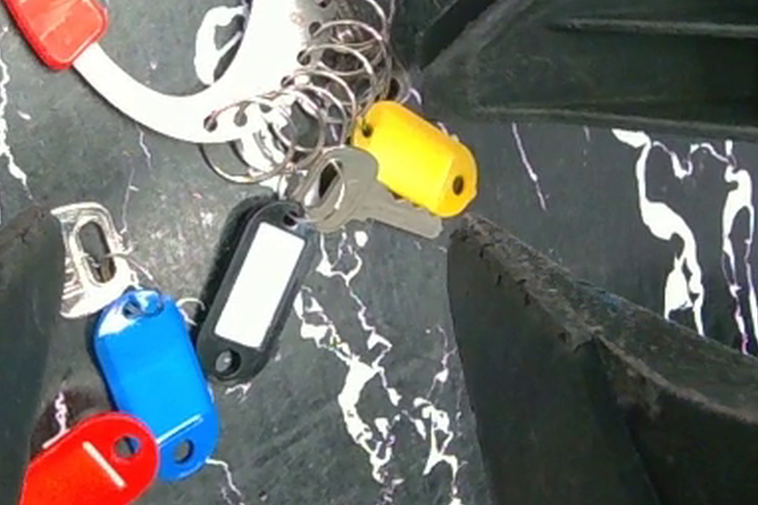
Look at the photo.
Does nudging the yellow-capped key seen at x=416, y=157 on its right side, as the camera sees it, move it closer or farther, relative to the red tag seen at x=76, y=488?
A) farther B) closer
B)
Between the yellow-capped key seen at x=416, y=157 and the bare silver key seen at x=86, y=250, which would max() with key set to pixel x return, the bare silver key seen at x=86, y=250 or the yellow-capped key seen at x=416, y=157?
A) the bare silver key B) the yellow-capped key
B)
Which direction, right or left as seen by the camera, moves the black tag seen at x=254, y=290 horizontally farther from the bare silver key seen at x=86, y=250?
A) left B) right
B)
